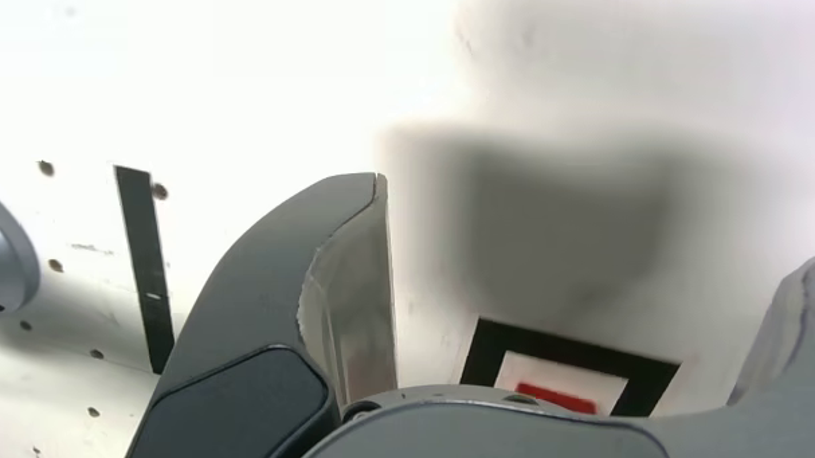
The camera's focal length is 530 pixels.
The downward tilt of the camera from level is 57 deg.
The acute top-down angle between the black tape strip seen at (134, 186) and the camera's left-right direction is 82 deg.
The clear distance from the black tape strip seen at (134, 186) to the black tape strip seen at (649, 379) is 171 millimeters.
